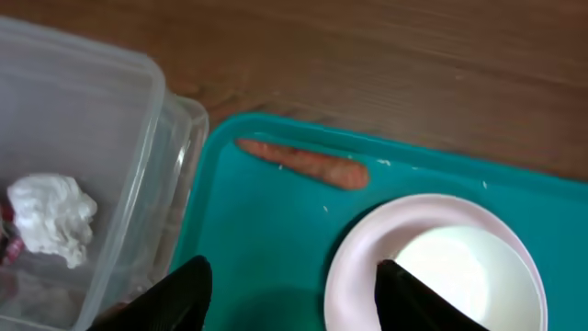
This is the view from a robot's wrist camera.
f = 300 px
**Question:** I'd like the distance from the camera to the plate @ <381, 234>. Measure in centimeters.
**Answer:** Estimated at 26.3 centimeters.

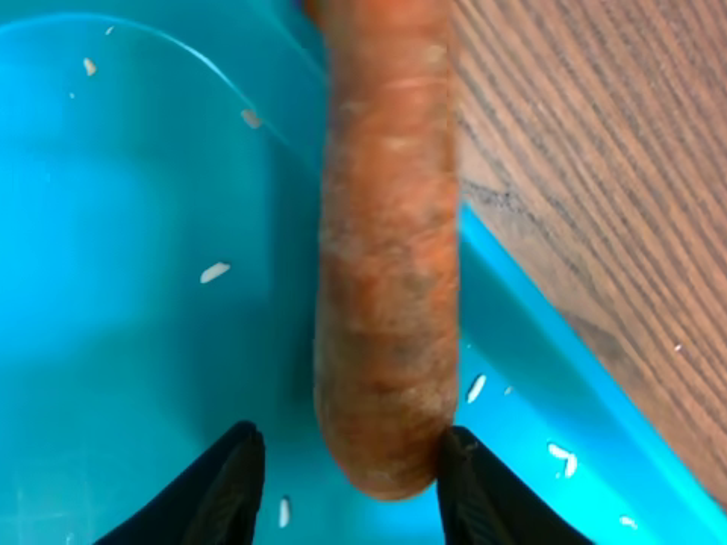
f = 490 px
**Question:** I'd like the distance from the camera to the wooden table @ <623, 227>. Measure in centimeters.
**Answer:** Estimated at 12.5 centimeters.

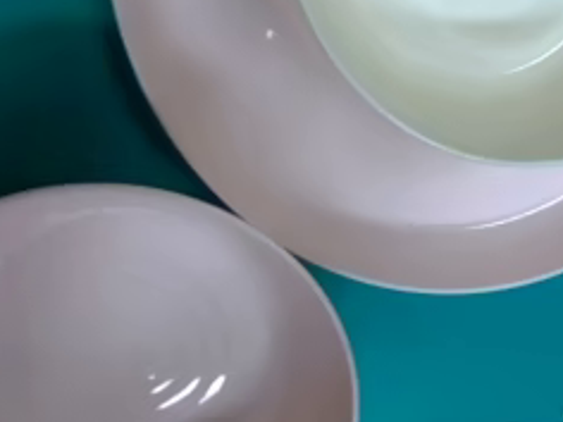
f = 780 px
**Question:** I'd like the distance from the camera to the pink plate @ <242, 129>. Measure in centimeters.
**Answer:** Estimated at 21.2 centimeters.

